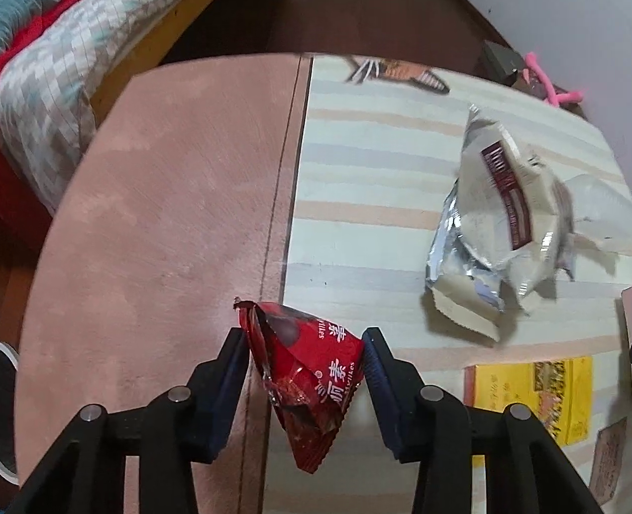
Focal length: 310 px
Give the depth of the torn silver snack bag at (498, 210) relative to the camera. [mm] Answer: 145 millimetres
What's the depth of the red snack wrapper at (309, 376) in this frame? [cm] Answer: 9.4 centimetres
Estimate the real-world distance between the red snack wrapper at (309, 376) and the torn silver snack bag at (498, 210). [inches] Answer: 5.1 inches
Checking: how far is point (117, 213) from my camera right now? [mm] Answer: 179 millimetres
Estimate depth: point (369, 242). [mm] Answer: 173 millimetres
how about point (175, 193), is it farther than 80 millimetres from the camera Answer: yes
